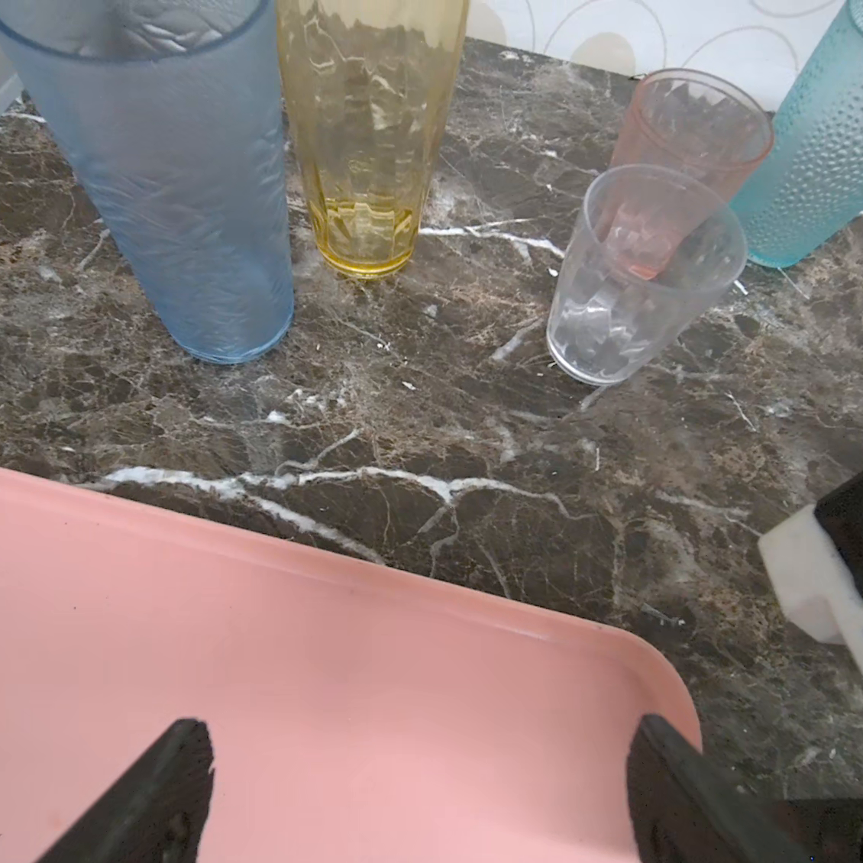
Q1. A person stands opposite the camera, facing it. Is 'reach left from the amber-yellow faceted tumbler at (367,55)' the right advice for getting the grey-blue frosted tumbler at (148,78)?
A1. no

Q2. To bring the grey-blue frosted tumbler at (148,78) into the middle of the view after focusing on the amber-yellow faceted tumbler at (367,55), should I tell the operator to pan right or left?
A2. left

